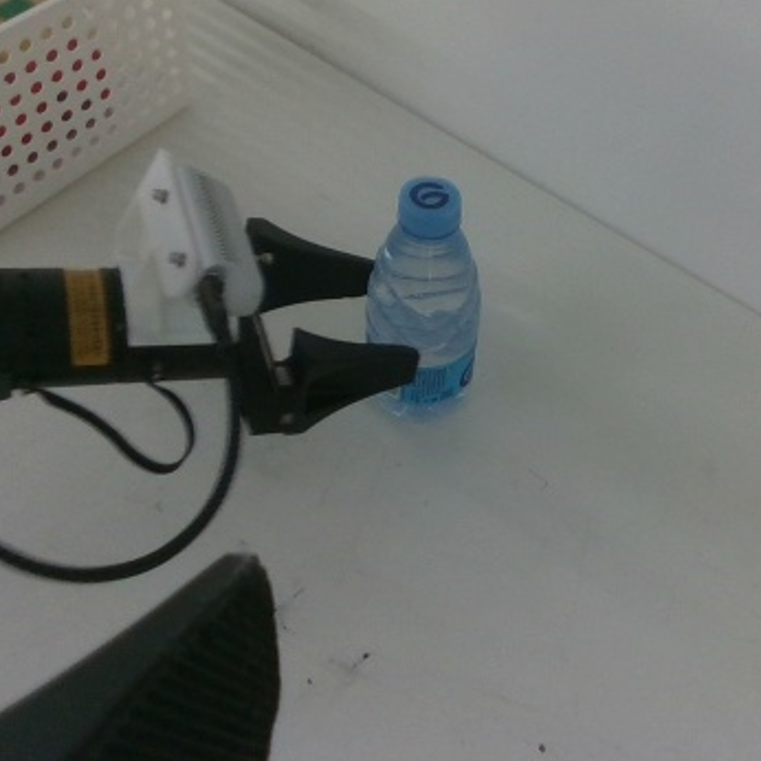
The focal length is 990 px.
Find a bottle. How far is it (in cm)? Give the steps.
Position in the image: (427, 300)
Opposite edges: (368, 292), (478, 292)
Size in the image = 478 - 368 = 110 px
True size ≈ 6.1 cm
Depth = focal length · true size / size in the image = 990 · 6.1 / 110 = 54.9 cm
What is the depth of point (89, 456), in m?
0.574
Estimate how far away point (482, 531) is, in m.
0.581
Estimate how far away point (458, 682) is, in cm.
52.7
